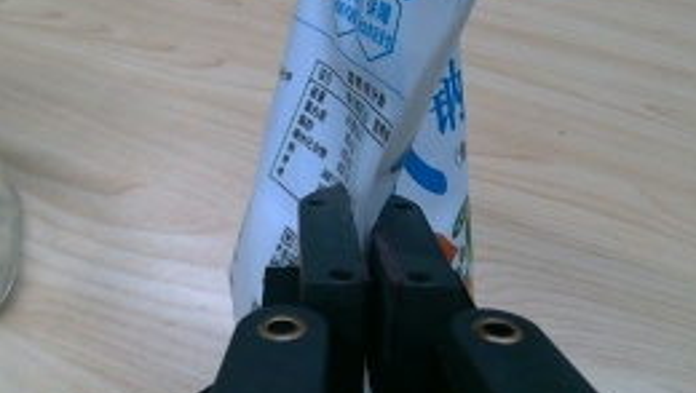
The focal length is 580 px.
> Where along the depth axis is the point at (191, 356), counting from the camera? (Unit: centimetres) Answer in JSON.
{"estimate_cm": 21.0}
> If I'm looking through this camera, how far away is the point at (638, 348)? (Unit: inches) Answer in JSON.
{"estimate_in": 8.7}
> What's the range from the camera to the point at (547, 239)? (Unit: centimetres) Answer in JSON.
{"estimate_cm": 25.2}
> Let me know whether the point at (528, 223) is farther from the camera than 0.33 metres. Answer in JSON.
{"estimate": false}
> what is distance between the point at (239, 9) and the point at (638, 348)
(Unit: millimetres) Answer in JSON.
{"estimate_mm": 283}
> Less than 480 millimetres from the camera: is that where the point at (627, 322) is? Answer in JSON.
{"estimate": true}
